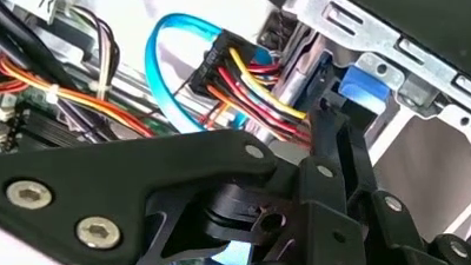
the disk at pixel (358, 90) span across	1.1 cm
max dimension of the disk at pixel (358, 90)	1.7 cm
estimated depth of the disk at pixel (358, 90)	15.4 cm
